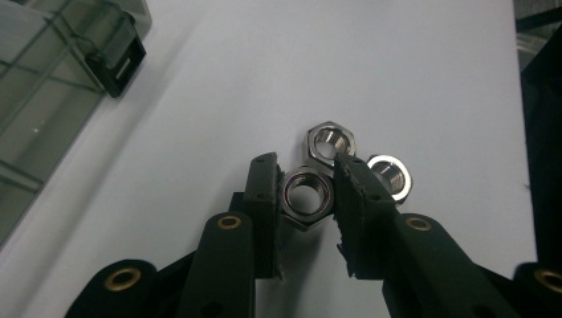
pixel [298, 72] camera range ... 0.151 metres
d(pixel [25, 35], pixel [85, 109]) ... 0.031 metres
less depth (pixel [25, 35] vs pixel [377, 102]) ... pixel [25, 35]
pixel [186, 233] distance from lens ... 0.112 metres
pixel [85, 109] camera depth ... 0.120 metres
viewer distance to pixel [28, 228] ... 0.106 metres
